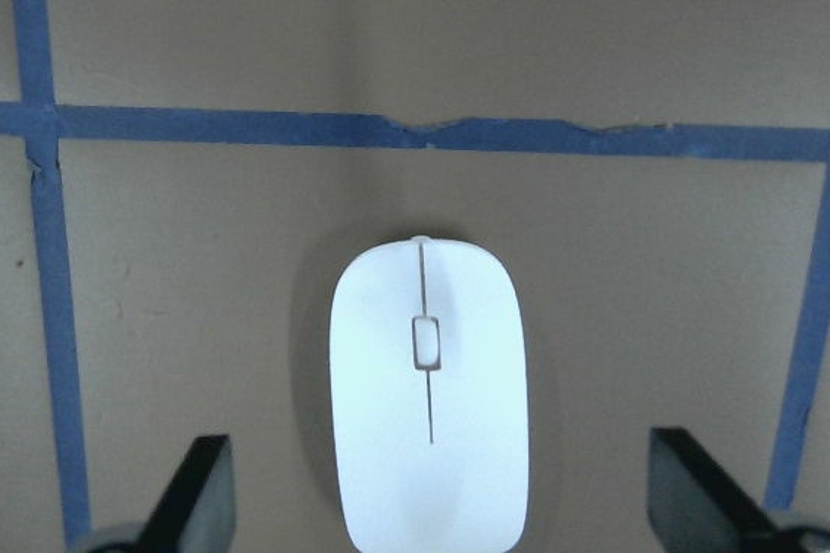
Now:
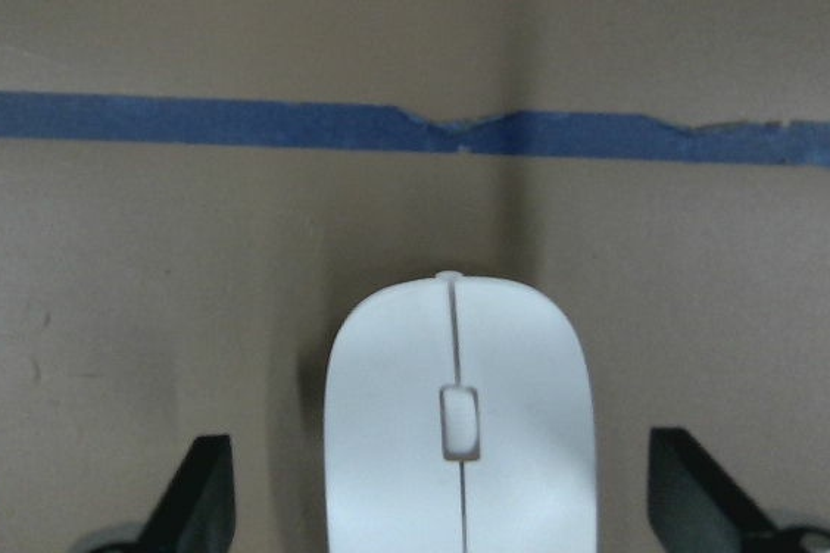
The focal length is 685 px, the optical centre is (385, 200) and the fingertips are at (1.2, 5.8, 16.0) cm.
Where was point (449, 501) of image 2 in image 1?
[419, 399]
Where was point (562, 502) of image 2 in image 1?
[502, 399]
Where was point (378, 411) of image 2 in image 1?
[368, 334]
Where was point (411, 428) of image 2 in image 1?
[390, 347]
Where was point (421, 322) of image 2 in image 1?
[399, 272]
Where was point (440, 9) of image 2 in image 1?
[411, 45]
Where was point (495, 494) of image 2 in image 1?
[452, 394]
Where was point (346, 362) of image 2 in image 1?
[344, 301]
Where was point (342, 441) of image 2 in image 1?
[341, 357]
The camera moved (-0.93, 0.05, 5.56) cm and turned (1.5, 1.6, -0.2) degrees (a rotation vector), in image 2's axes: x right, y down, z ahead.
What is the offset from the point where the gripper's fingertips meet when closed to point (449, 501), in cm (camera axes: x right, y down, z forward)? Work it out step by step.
In image 1: (419, 399)
Lens distortion: small
Corrected for the turn = (419, 399) rotated by (-1.5, -1.6, 0.2) degrees = (399, 418)
Shift in y = 418 - 501 = -83 px
Pixels from centre = 418 - 200 = 218 px
Depth = (focal length × move down - pixels from centre × move ahead) / shift = (685 × 0.05 - 218 × 5.56) / (-83) = (34.25 - 1212.08) / (-83) = -1177.83 / (-83) = 14.2 cm
Right of the camera = (x - centre x) × depth / focal length = (449 - 385) × 14.2 / 685 = 1.3 cm
Down from the camera = (y - centre y) × depth / focal length = (501 - 200) × 14.2 / 685 = 6.2 cm
From the fingertips = (right, down, depth) - fingertips = (1.3, 6.2, 14.2) - (1.2, 5.8, 16.0) = (0.1, 0.4, -1.8) cm
Between the fingers? yes
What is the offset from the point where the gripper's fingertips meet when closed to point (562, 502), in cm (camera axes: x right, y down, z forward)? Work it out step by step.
In image 1: (502, 399)
Lens distortion: small
Corrected for the turn = (502, 399) rotated by (-1.5, -1.6, 0.2) degrees = (483, 418)
Shift in y = 418 - 502 = -84 px
Pixels from centre = 418 - 200 = 218 px
Depth = (focal length × move down - pixels from centre × move ahead) / shift = (685 × 0.05 - 218 × 5.56) / (-84) = (34.25 - 1212.08) / (-84) = -1177.83 / (-84) = 14.0 cm
Right of the camera = (x - centre x) × depth / focal length = (562 - 385) × 14.0 / 685 = 3.6 cm
Down from the camera = (y - centre y) × depth / focal length = (502 - 200) × 14.0 / 685 = 6.2 cm
From the fingertips = (right, down, depth) - fingertips = (3.6, 6.2, 14.0) - (1.2, 5.8, 16.0) = (2.4, 0.4, -2.0) cm
Between the fingers? maybe
